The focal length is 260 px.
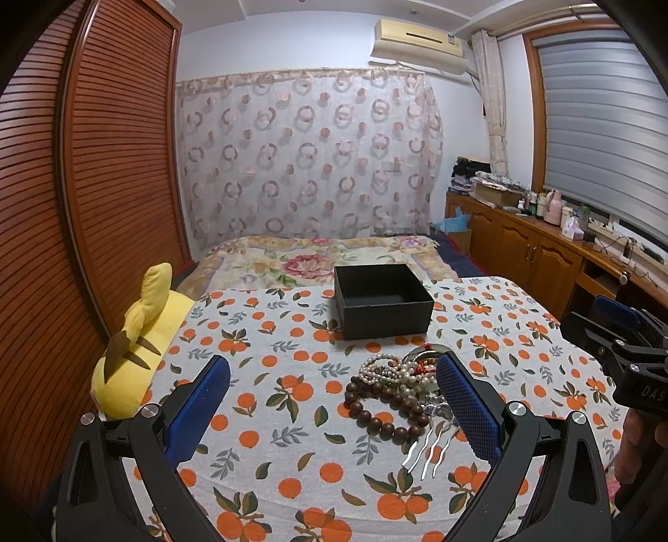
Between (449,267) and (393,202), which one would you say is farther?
(393,202)

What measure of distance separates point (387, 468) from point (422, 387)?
0.100 m

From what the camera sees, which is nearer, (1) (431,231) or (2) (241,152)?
(2) (241,152)

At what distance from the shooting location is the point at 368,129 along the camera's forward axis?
6.135 ft

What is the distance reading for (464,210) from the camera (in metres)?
1.954

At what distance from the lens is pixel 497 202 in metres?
1.545

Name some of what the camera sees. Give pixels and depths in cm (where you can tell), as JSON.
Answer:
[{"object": "open black box", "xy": [382, 301]}, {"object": "hair comb", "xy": [430, 450], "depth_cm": 20.0}]

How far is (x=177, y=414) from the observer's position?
0.064m

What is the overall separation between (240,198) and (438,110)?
1942mm

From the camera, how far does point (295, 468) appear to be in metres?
0.189

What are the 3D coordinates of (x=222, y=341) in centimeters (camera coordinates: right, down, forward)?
(-16.3, 8.5, 34.6)

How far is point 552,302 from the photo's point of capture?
1.092 metres

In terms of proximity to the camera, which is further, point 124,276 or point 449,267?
point 449,267

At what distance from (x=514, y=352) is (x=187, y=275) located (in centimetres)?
122.6

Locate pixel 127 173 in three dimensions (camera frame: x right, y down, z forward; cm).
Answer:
(-76.4, -41.0, 65.1)

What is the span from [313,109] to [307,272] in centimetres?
148.1

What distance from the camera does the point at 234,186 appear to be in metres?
1.954

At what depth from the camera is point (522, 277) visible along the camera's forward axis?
1.354 m
